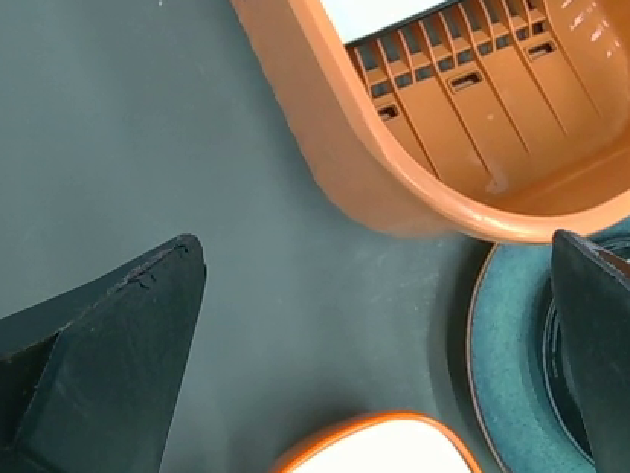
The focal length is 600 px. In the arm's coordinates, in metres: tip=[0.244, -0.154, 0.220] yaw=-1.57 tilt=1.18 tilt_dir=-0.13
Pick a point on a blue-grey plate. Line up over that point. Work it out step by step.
Blue-grey plate: at (543, 460)
Going straight down, the gripper lands at: (271, 301)
Offset right in the picture ≈ 0.160 m
Offset up in the picture ≈ -0.087 m
Picture right, in the arm's axes = (cos(yaw), sin(yaw)) = (cos(-1.57), sin(-1.57)) = (0.001, -1.000)
Picture up, in the arm's axes = (-sin(yaw), cos(yaw)) = (1.000, 0.001)
Move = offset right · picture right + offset up · picture up = 0.160 · (0.001, -1.000) + (-0.087) · (1.000, 0.001) = (-0.087, -0.160) m
New position = tip + move = (0.244, -0.154) + (-0.087, -0.160) = (0.157, -0.314) m
Length of the move = √((-0.087)² + (-0.160)²) = 0.182 m
Lined up to begin with (within 0.02 m)? 0.182 ≥ 0.02, so no
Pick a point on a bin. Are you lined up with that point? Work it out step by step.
Bin: at (548, 104)
Going straight down, the gripper lands at: (271, 301)
Offset right in the picture ≈ 0.172 m
Offset up in the picture ≈ 0.130 m
Picture right, in the arm's axes = (cos(yaw), sin(yaw)) = (cos(-1.57), sin(-1.57)) = (0.001, -1.000)
Picture up, in the arm's axes = (-sin(yaw), cos(yaw)) = (1.000, 0.001)
Move = offset right · picture right + offset up · picture up = 0.172 · (0.001, -1.000) + 0.130 · (1.000, 0.001) = (0.130, -0.172) m
New position = tip + move = (0.244, -0.154) + (0.130, -0.172) = (0.374, -0.326) m
Length of the move = √(0.130² + (-0.172)²) = 0.216 m
Lined up (within 0.02 m)? 0.216 ≥ 0.02, so no
